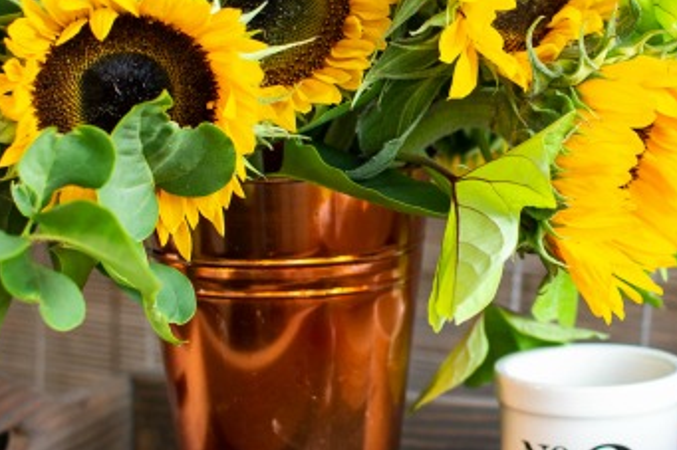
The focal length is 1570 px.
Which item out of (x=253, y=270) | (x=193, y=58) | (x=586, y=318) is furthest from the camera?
(x=586, y=318)

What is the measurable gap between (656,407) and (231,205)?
23 centimetres

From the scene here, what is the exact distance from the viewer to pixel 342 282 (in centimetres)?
74

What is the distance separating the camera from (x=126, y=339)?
1.14 meters

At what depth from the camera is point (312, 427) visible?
0.76 m

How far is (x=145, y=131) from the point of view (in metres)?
0.61

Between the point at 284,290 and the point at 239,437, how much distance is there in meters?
0.08

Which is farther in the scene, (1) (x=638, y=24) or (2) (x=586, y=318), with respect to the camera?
(2) (x=586, y=318)

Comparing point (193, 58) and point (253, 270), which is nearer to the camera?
point (193, 58)

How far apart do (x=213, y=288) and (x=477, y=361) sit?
17 cm

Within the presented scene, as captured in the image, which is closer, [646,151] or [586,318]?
[646,151]

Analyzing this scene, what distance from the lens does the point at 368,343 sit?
76 centimetres

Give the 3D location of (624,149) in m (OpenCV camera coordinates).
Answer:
(0.12, -0.03, 0.66)

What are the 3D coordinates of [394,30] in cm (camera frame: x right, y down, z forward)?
(2, -9, 69)

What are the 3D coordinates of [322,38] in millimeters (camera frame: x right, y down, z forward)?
(-7, -80, 674)

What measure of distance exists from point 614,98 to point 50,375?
2.13 ft

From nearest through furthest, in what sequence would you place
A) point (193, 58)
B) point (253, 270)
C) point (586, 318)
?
point (193, 58)
point (253, 270)
point (586, 318)

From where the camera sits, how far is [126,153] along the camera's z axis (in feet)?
1.96

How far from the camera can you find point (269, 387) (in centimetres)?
75

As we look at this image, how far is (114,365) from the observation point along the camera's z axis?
3.77 ft

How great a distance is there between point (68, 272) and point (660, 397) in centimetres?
30

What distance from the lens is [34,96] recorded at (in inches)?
24.6

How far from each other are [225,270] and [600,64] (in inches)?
7.9
